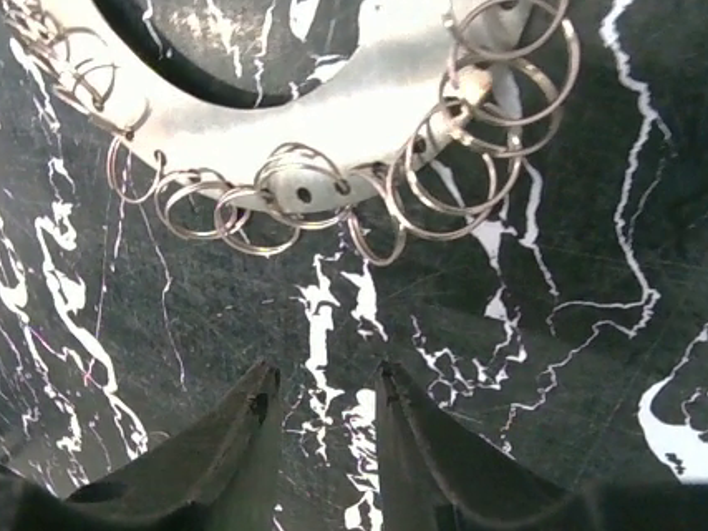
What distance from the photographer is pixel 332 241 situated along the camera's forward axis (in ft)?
0.56

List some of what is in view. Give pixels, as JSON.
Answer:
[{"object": "keyring", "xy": [302, 113]}]

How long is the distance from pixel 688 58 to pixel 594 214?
0.111ft

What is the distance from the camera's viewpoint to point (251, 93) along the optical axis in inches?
6.23

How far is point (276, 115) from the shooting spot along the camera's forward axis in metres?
0.15

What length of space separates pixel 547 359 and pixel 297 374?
8.4 cm

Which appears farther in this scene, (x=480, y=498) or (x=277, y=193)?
(x=277, y=193)

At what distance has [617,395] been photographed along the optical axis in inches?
6.01

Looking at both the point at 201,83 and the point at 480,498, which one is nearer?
the point at 480,498

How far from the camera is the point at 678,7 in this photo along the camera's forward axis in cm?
10.7

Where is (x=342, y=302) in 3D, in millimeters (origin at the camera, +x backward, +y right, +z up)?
(-181, -3, -10)

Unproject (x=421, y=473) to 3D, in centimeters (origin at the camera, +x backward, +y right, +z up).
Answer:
(-8.1, 0.9, -2.6)

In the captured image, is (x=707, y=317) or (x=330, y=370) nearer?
(x=707, y=317)

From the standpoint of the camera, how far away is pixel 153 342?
242 millimetres

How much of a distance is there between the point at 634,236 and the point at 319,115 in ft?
0.23

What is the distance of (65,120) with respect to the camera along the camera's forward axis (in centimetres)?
19.8

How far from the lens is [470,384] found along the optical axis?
174 mm

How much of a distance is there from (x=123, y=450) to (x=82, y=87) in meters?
0.20
